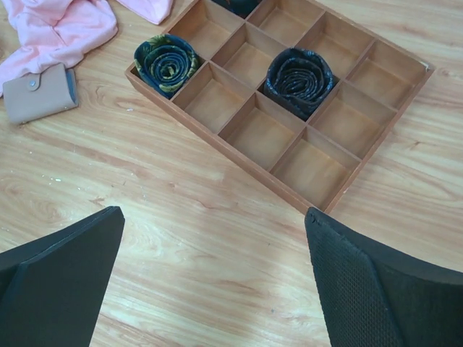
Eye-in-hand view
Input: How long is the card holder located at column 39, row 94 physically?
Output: 4.5 inches or so.
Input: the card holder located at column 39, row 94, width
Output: roughly 2.8 inches
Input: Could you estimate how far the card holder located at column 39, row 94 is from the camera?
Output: Roughly 19.2 inches from the viewpoint.
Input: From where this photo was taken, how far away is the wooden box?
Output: Roughly 17.3 inches.
